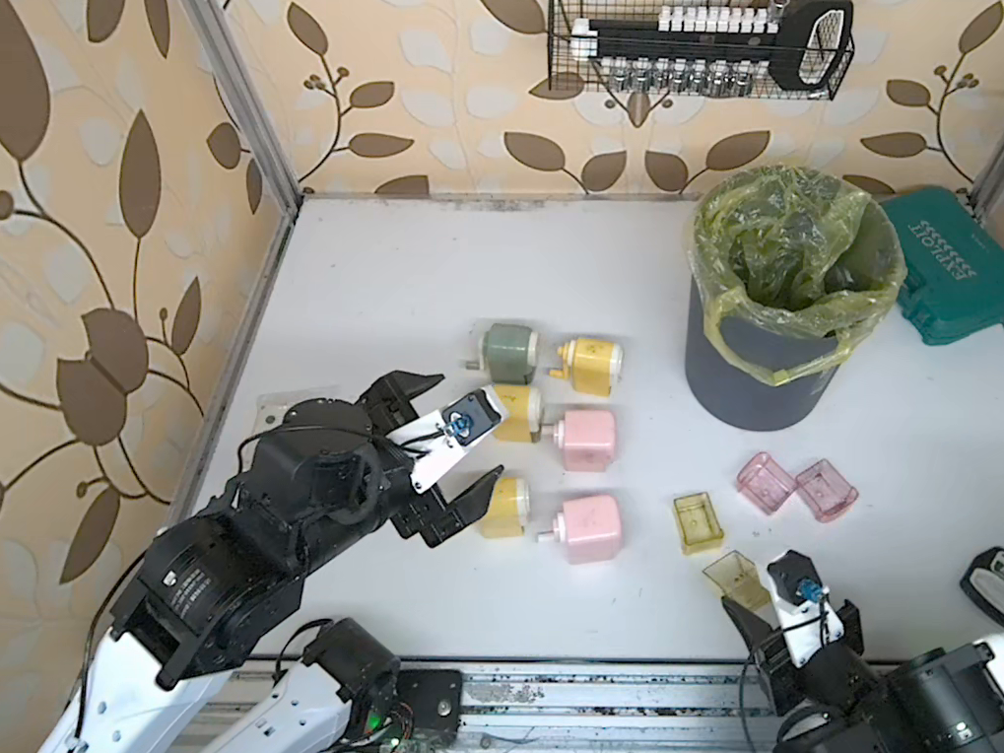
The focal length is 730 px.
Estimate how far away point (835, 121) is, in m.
1.142
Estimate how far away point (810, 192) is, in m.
0.855
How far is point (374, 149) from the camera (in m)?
1.186
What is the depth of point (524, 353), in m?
0.947
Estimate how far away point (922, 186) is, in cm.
123.1
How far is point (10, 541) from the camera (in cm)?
68.0
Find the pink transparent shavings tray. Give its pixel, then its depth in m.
(761, 477), 0.914 m
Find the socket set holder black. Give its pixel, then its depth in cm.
(797, 43), 84.8 cm
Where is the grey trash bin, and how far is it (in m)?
(745, 398), 0.981 m
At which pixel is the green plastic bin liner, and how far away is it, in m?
(790, 264), 0.905 m
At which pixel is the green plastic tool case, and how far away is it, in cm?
(964, 278), 105.6 cm
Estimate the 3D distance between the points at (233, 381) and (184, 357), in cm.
10.2
